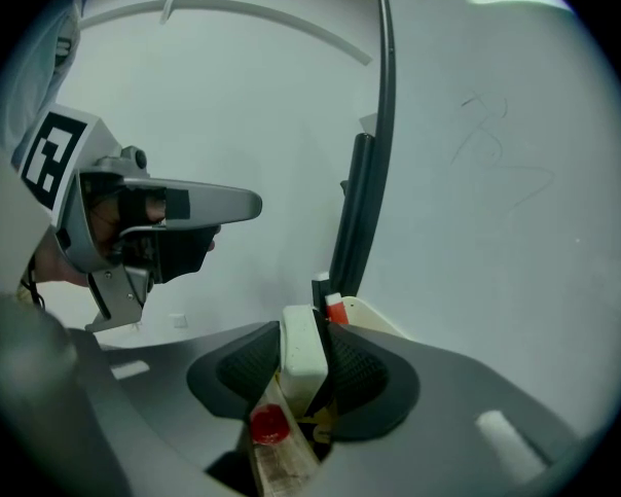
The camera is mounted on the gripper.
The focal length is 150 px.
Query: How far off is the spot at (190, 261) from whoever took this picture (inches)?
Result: 5.2 in
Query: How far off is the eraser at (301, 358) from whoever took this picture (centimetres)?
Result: 8.6 cm
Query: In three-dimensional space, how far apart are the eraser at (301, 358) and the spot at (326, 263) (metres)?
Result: 0.863 m
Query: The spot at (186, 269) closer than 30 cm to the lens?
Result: yep
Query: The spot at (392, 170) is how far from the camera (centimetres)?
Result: 11.9 cm
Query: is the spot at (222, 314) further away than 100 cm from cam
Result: nope
